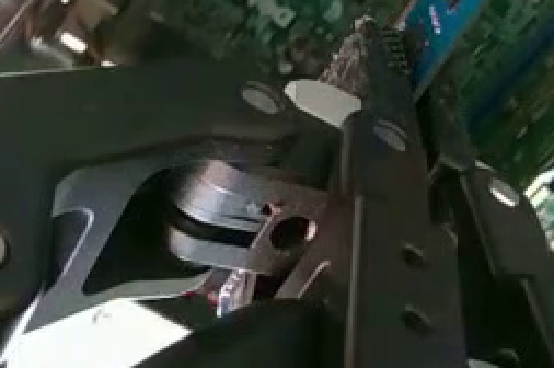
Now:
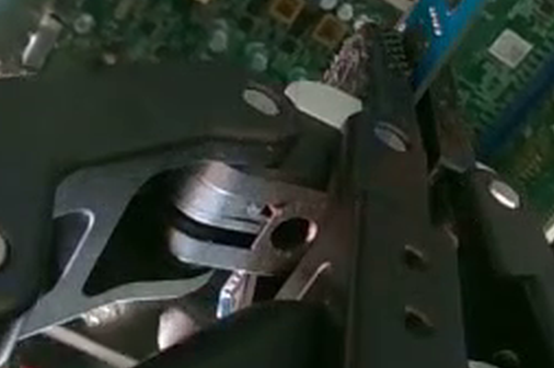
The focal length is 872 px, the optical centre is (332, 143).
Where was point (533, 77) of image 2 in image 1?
out of view
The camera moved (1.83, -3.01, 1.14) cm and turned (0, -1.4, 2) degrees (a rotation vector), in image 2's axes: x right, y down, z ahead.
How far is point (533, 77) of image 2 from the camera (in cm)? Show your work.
Match in image 1: out of view, so can't triangulate
Depth ≈ 32.9 cm
